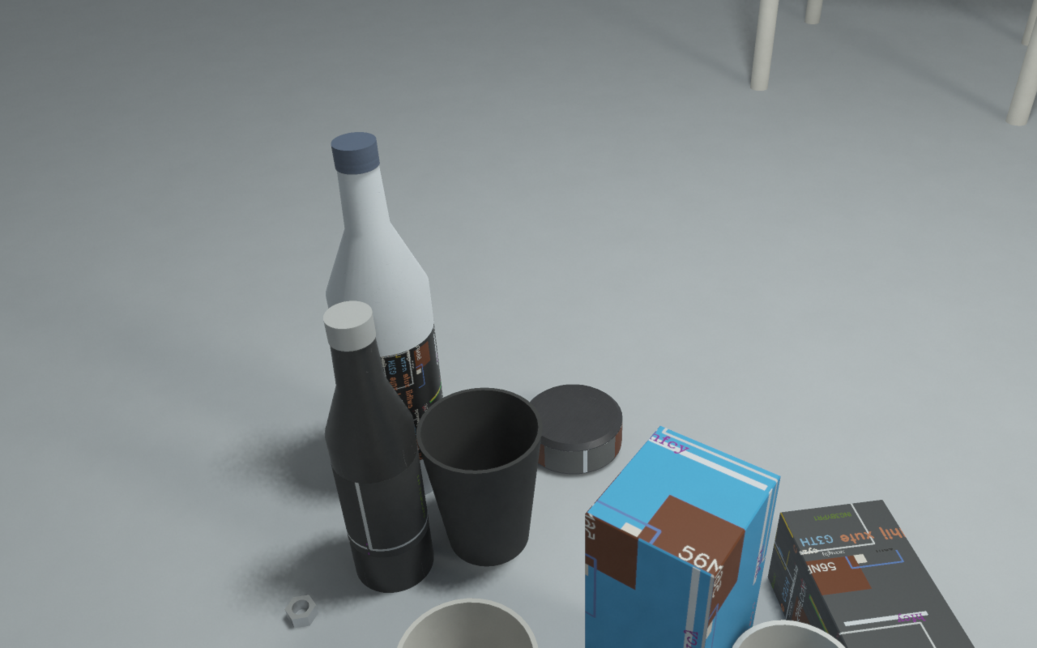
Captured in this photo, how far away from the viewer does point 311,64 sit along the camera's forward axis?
1.62m

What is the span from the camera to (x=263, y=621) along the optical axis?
62.7 cm

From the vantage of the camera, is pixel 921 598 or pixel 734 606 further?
pixel 921 598

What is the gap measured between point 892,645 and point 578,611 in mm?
210

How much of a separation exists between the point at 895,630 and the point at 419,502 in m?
0.32

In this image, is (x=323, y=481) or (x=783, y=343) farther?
(x=783, y=343)

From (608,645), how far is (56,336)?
724 millimetres

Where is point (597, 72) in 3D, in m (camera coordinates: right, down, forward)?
(0.138, -0.440, 1.519)

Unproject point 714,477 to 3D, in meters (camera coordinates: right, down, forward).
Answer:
(0.103, 0.080, 0.454)

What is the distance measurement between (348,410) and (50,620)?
297 millimetres

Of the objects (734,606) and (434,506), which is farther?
(434,506)

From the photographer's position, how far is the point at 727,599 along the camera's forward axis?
17.48 inches

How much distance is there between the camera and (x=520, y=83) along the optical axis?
58.67 inches

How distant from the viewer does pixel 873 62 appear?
1.50 meters

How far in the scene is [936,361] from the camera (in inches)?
32.84

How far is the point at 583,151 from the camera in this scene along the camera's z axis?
1255 millimetres

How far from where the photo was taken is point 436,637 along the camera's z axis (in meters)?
0.54

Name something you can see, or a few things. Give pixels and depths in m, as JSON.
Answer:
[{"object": "nut", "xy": [300, 605], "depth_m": 0.632}, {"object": "can", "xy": [578, 428], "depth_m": 0.728}]
